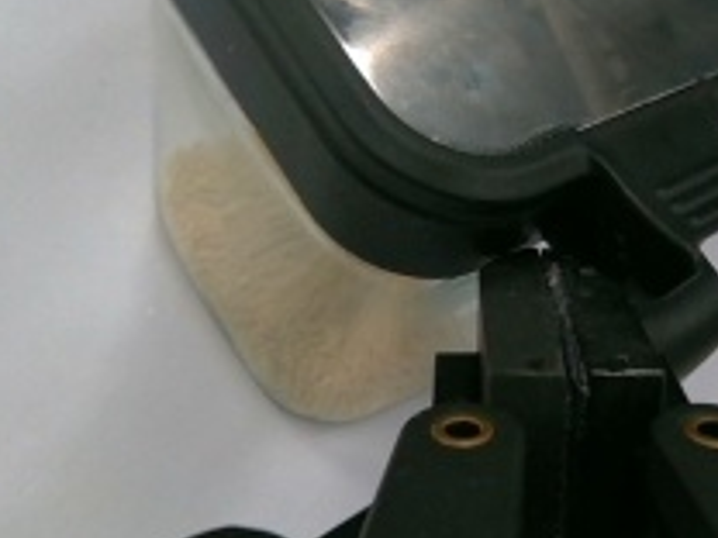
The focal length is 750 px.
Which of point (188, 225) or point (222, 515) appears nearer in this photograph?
point (222, 515)

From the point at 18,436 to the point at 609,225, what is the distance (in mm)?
113

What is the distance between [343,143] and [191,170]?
0.279 ft

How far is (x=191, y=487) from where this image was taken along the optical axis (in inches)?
5.75

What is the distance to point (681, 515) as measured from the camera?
0.205ft

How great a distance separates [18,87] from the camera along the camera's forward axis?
0.595 ft

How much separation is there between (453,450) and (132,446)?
95 mm

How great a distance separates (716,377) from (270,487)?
117 mm

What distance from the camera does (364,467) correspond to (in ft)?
0.507

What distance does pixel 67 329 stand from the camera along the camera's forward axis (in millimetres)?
156

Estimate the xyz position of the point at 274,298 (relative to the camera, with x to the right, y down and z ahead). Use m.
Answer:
(-0.017, 0.006, 0.160)

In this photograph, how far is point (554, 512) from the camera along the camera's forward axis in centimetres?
7.8

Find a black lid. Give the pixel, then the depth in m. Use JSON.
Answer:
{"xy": [495, 46], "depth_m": 0.104}

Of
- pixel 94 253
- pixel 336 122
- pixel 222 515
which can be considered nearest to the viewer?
pixel 336 122

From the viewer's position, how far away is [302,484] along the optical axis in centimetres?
15.0

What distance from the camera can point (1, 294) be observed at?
0.516ft

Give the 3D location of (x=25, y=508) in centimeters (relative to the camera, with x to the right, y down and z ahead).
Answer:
(-5.8, 4.2, 13.9)
